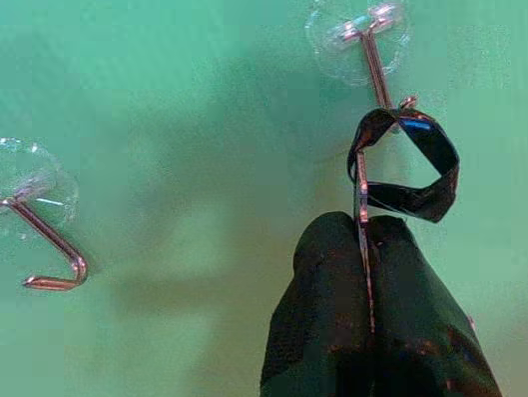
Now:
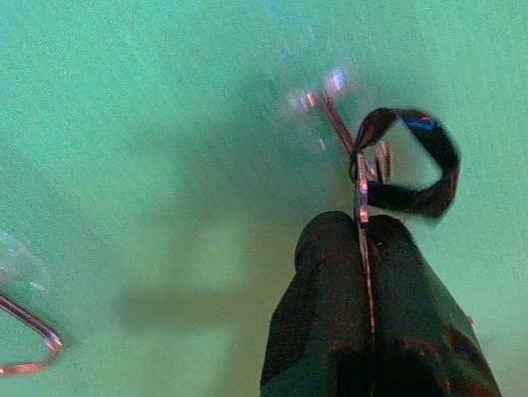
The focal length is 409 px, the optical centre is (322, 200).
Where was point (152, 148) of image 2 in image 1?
[193, 69]
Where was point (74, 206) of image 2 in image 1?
[109, 124]
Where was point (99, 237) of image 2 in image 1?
[130, 159]
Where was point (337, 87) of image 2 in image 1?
[381, 20]
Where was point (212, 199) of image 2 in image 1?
[246, 128]
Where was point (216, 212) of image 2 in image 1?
[249, 142]
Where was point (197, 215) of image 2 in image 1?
[230, 144]
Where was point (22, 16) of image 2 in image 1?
out of view
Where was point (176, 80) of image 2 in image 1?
out of view
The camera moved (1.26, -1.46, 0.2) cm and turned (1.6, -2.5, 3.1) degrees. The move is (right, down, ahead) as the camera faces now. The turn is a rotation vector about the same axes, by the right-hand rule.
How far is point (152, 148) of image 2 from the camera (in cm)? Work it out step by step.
Same point in image 1: (193, 69)
Lens distortion: small
Without the rotation = (193, 69) rotated by (-1.6, 2.5, -3.1) degrees = (207, 90)
Shift in y = 90 - 148 = -58 px
Pixels from centre = 90 - 200 = -110 px
Depth = (focal length · move down - pixels from centre · move ahead) / shift = (409 · (-1.46) - (-110) · 0.2) / (-58) = (-597.14 - (-22)) / (-58) = -575.14 / (-58) = 9.9 cm
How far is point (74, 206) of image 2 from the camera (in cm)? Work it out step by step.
Same point in image 1: (109, 124)
Lens distortion: small
Without the rotation = (109, 124) rotated by (-1.6, 2.5, -3.1) degrees = (129, 148)
Shift in y = 148 - 206 = -58 px
Pixels from centre = 148 - 200 = -52 px
Depth = (focal length · move down - pixels from centre · move ahead) / shift = (409 · (-1.46) - (-52) · 0.2) / (-58) = (-597.14 - (-10.4)) / (-58) = -586.74 / (-58) = 10.1 cm
